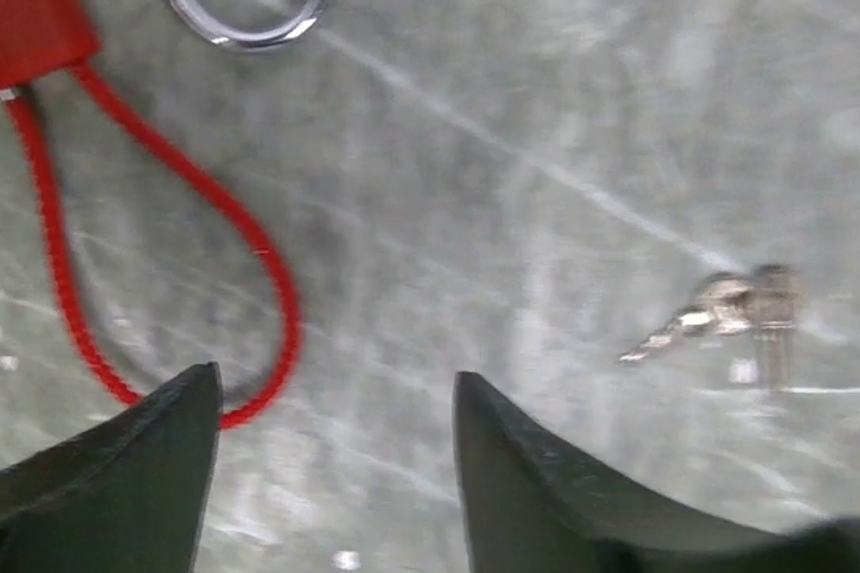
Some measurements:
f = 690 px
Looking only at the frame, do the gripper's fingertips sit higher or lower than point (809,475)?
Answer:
Higher.
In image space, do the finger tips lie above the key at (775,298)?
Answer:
No.
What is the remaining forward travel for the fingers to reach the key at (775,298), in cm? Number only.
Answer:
5.7
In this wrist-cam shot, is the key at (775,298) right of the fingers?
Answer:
Yes.
